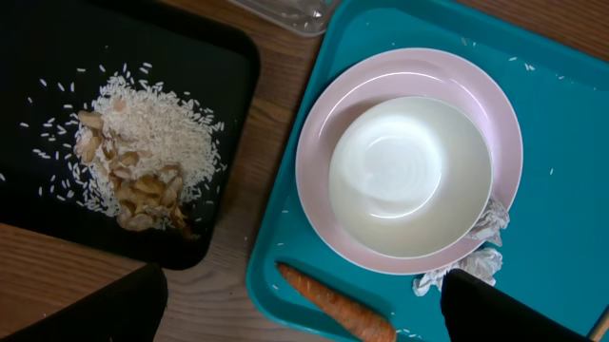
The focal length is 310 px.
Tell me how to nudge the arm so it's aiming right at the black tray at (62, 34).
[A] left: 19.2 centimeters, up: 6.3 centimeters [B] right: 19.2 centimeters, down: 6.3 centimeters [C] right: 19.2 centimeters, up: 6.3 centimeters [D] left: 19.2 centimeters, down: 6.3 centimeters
A

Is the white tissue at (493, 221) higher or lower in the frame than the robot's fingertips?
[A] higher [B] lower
A

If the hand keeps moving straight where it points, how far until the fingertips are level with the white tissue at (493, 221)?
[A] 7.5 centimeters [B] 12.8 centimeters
B

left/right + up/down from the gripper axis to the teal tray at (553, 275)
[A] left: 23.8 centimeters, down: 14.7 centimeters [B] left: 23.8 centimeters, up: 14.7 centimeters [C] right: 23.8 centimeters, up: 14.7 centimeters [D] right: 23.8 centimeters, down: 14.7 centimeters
D

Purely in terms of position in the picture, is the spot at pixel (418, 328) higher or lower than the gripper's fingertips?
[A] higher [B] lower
B

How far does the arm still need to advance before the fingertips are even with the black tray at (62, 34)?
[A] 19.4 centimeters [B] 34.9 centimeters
A

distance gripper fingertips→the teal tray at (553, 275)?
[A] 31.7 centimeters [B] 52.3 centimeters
A

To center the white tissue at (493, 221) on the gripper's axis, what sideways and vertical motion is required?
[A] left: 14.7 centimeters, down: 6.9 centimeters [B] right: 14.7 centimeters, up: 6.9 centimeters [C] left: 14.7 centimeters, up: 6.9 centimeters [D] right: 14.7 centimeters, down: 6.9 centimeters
D

